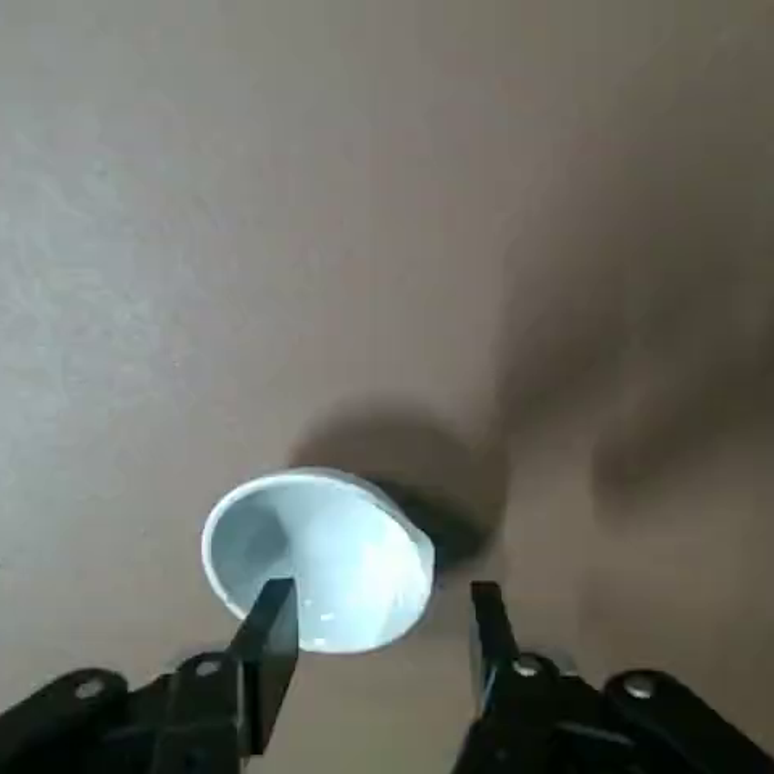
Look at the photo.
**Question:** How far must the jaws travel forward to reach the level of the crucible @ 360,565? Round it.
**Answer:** 0.03 m

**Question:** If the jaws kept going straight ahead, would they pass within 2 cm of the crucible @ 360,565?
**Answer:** yes

